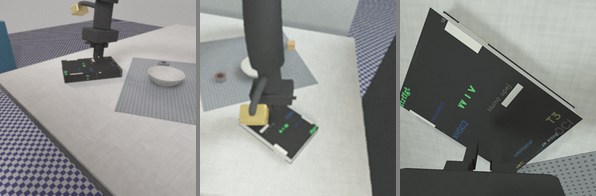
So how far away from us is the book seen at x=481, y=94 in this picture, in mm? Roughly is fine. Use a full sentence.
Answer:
Seen from the camera, the book seen at x=481, y=94 lies at a depth of 150 mm.
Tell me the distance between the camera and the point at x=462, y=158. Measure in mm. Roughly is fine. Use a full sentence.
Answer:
The range from the camera to the point at x=462, y=158 is 234 mm.
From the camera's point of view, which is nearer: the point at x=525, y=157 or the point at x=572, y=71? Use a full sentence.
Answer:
Measured from the camera, the closer of the point at x=525, y=157 and the point at x=572, y=71 is the point at x=572, y=71.
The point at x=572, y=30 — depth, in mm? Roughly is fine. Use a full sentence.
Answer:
Seen from the camera, the point at x=572, y=30 lies at a depth of 136 mm.
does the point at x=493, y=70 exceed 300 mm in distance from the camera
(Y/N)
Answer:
N
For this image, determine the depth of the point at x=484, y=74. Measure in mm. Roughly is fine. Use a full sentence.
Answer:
The depth at the point at x=484, y=74 is 141 mm.
